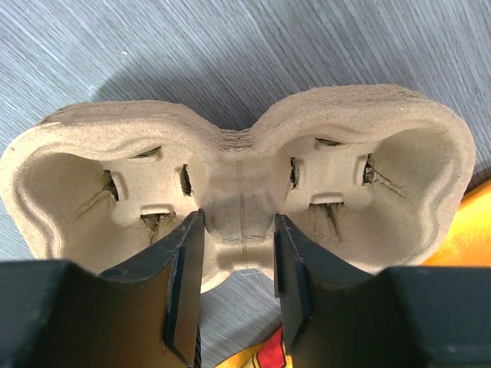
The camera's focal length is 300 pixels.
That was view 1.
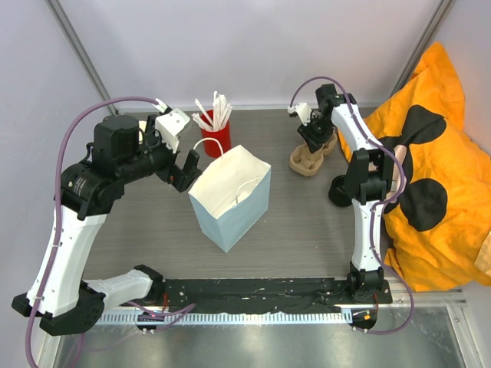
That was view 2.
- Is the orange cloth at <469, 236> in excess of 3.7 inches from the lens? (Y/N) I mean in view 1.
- Y
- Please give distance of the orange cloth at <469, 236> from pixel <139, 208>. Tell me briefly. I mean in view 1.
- Roughly 9.4 inches.
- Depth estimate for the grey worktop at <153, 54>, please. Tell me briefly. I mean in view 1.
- Approximately 6.6 inches.
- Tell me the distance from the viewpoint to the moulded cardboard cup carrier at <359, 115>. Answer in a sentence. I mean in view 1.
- It's roughly 4.8 inches from the lens.
